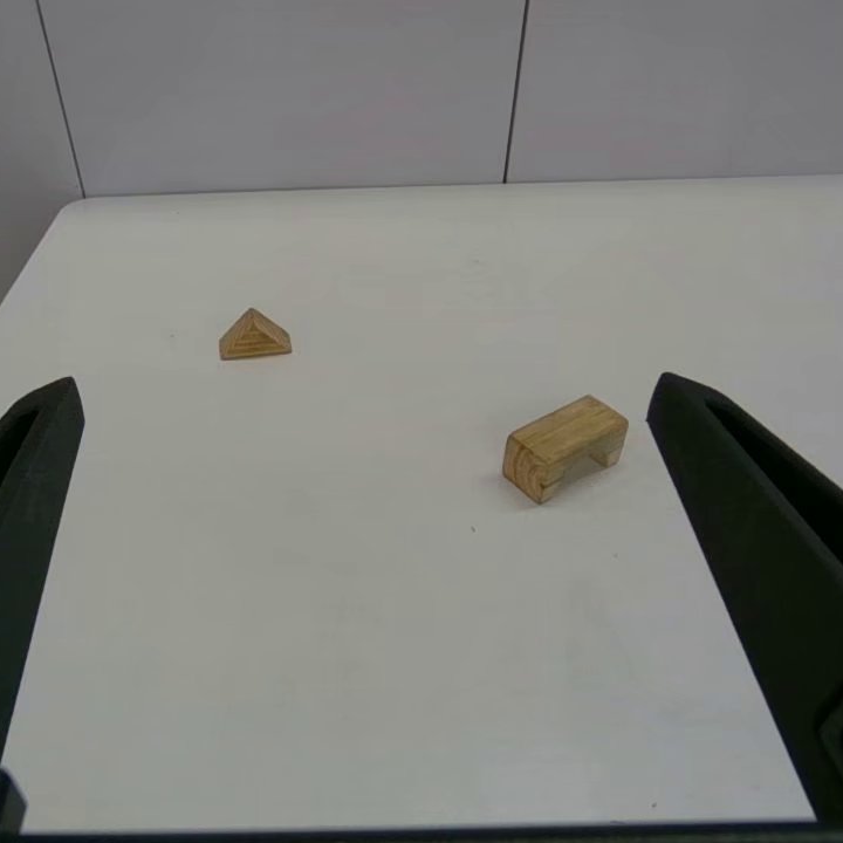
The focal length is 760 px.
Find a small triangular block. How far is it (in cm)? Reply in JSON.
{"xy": [255, 337], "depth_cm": 50.3}
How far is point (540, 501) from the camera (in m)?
0.398
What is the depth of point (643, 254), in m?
0.598
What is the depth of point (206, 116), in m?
0.670
